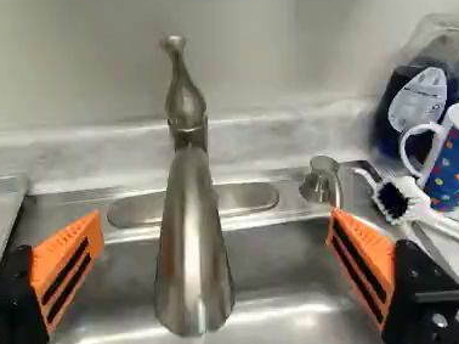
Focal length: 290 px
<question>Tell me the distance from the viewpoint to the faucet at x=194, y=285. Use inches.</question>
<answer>Its depth is about 6.7 inches.</answer>
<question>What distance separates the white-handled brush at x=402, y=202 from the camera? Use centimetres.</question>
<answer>Maybe 39.4 centimetres.</answer>
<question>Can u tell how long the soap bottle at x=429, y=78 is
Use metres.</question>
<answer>It measures roughly 0.207 metres.</answer>
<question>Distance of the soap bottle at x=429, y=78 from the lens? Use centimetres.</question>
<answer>Roughly 38.4 centimetres from the viewpoint.</answer>
